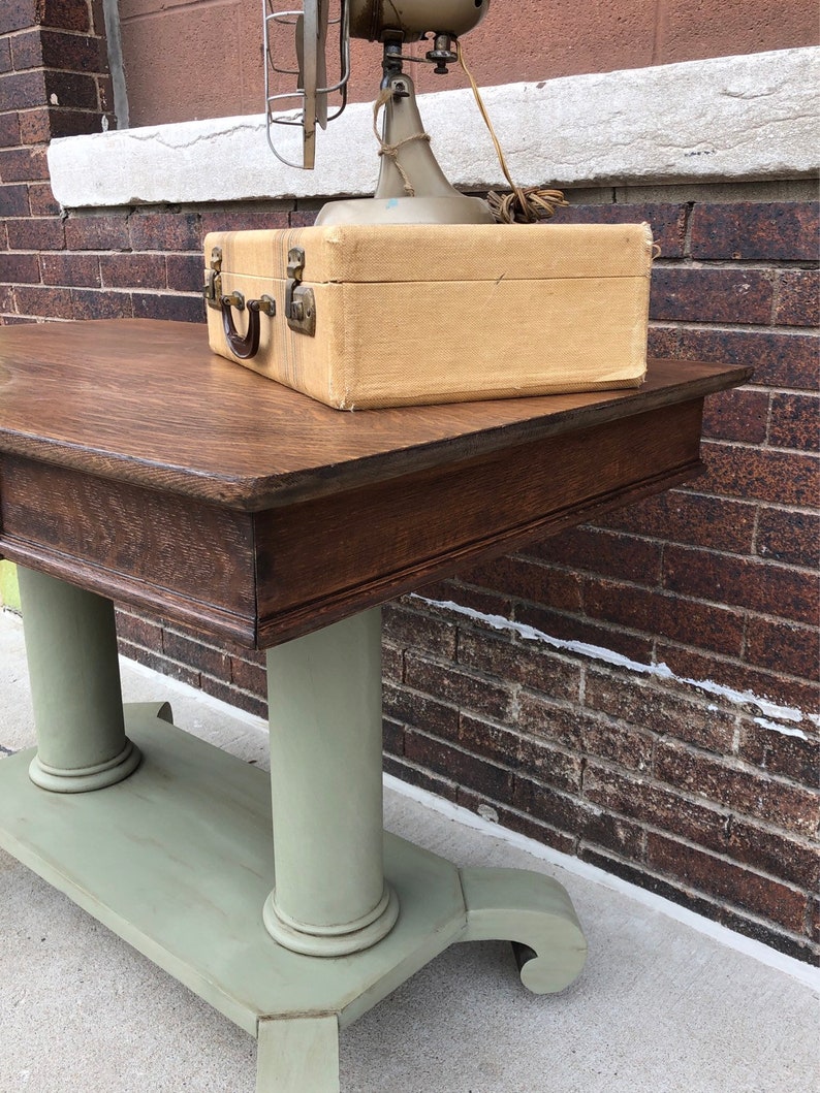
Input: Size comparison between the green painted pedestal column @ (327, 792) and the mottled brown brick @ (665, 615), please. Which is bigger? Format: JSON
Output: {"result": "green painted pedestal column"}
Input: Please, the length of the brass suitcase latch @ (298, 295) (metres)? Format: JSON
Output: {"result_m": 0.08}
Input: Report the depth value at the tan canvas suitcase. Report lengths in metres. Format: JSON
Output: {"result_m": 1.39}
